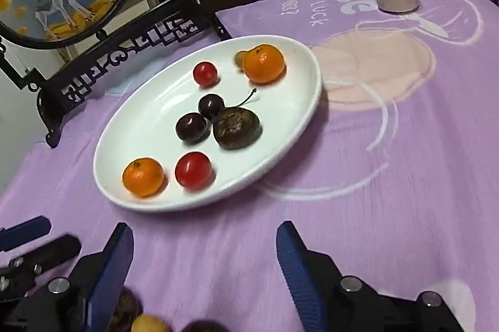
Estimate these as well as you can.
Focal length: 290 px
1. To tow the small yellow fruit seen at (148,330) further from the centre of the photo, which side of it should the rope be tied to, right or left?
left
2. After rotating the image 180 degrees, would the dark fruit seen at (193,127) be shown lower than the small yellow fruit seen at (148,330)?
yes
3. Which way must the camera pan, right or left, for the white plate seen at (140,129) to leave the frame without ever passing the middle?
right
